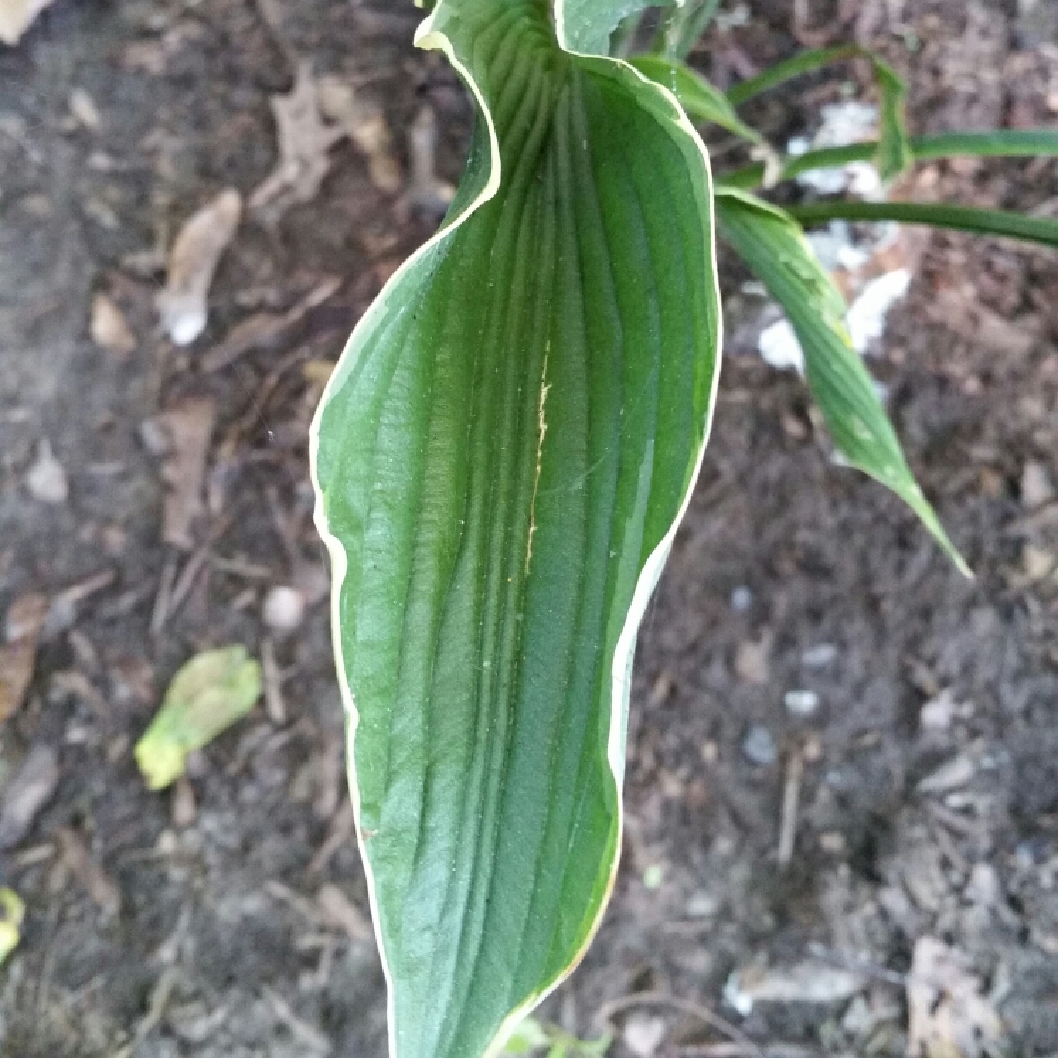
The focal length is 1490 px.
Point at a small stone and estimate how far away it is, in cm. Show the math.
Pixel: (47, 478)
Edge pixels: (41, 441), (53, 503)
Size in the image = √((53 - 41)² + (503 - 441)²) = 63 px
Physical size ≈ 1.6 cm
Depth = focal length × physical size / size in the image = 1490 × 1.6 / 63 = 37.8 cm
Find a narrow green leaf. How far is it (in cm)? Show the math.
Pixel: (825, 346)
Edge pixels: (740, 193), (969, 575)
Size in the image = √((969 - 740)² + (575 - 193)²) = 445 px
Physical size ≈ 8.9 cm
Depth = focal length × physical size / size in the image = 1490 × 8.9 / 445 = 29.8 cm
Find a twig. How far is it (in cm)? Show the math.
Pixel: (266, 327)
Edge pixels: (201, 368), (340, 282)
Size in the image = √((340 - 201)² + (368 - 282)²) = 163 px
Physical size ≈ 4.1 cm
Depth = focal length × physical size / size in the image = 1490 × 4.1 / 163 = 37.5 cm
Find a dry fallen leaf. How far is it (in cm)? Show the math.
Pixel: (197, 266)
Edge pixels: (170, 337), (230, 187)
Size in the image = √((230 - 170)² + (337 - 187)²) = 162 px
Physical size ≈ 4.1 cm
Depth = focal length × physical size / size in the image = 1490 × 4.1 / 162 = 37.7 cm
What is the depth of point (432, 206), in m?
0.378
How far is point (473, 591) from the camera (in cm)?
24.8
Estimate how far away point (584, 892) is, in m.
0.231
